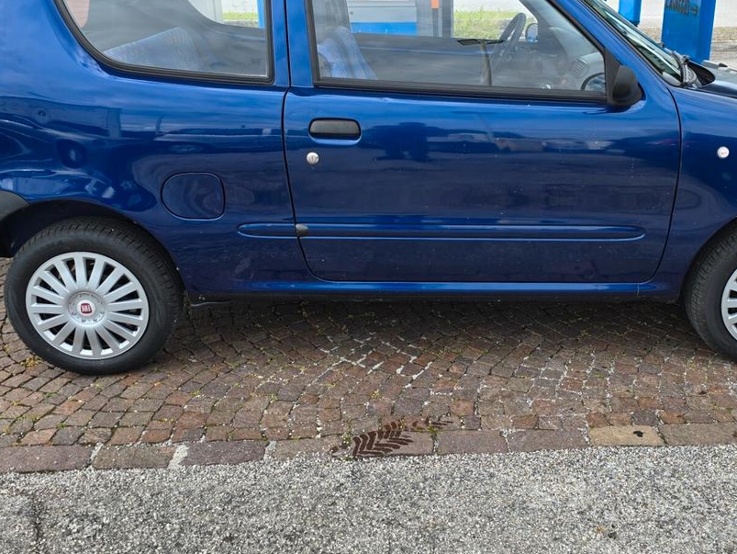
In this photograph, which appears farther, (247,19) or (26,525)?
(247,19)

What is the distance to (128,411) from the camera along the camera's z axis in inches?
136

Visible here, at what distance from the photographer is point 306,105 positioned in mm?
3263

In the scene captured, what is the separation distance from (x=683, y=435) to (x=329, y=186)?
1721 mm

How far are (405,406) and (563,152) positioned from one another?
4.04ft

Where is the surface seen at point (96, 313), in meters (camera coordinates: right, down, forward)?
(-1.16, 0.15, 3.62)

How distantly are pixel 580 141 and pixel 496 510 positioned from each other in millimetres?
1468

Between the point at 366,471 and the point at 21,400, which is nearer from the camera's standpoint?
the point at 366,471

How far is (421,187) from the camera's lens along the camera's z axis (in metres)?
3.31

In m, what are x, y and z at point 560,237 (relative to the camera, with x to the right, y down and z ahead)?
(0.82, -0.17, 3.38)

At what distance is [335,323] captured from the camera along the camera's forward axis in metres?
4.12

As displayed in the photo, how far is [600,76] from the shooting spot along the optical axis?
10.6 ft

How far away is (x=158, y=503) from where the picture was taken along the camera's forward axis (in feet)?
9.56

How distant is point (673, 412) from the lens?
3269 mm

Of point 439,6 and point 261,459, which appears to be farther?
point 439,6

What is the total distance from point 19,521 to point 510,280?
206 centimetres

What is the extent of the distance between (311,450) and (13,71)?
192 cm

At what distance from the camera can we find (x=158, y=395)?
3565 millimetres

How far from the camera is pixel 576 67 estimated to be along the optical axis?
3.31 meters

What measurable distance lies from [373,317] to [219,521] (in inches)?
61.8

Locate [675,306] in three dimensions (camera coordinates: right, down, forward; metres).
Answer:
(1.62, 0.16, 4.18)
